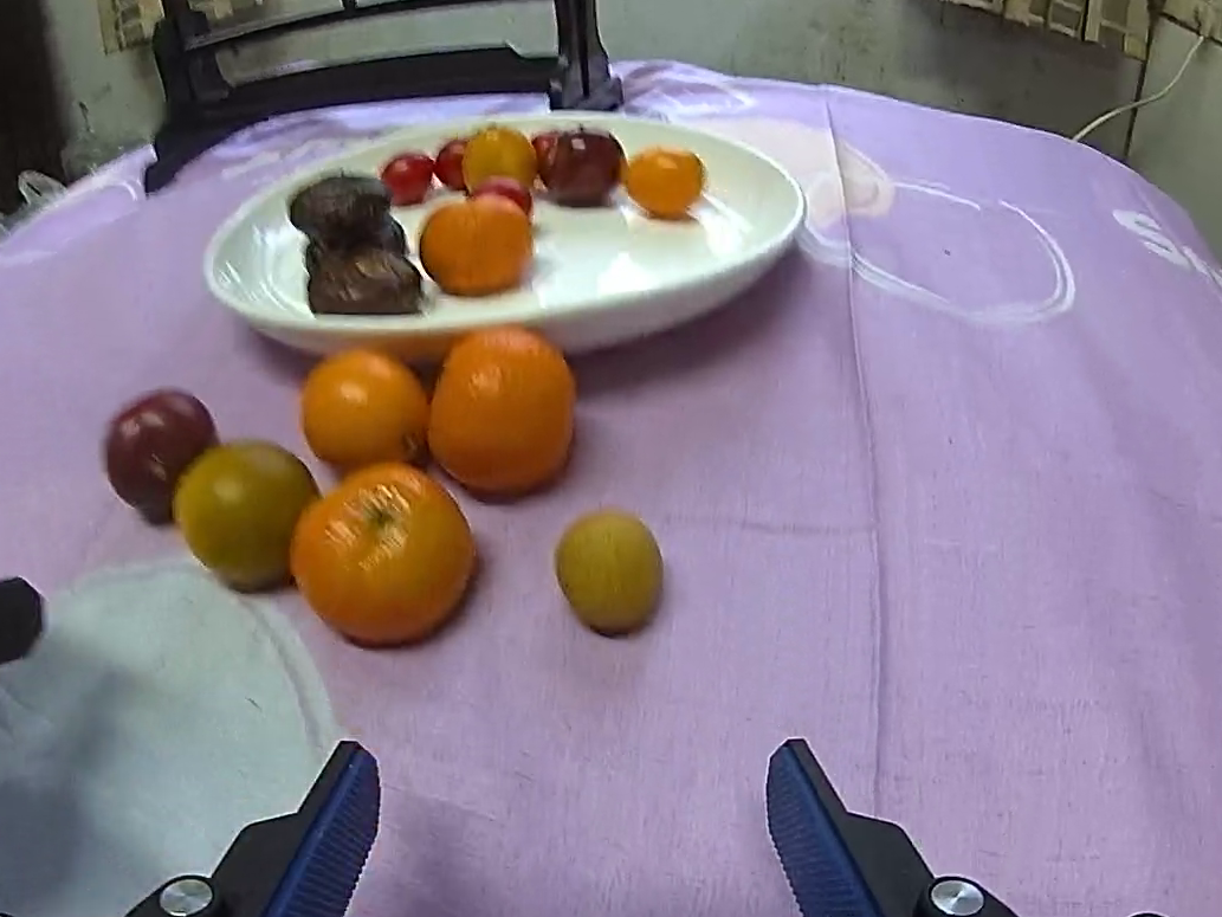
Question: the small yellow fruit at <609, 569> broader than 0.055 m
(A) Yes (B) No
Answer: (B)

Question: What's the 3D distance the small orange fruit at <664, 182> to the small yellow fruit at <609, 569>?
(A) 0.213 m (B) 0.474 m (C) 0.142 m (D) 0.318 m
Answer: (A)

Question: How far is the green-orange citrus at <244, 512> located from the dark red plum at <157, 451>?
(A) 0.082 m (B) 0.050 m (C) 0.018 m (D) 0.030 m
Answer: (B)

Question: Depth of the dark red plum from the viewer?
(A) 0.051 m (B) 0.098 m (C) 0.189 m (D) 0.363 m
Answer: (C)

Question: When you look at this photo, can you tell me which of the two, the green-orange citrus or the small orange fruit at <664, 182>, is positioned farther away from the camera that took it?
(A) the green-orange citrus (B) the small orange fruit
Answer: (B)

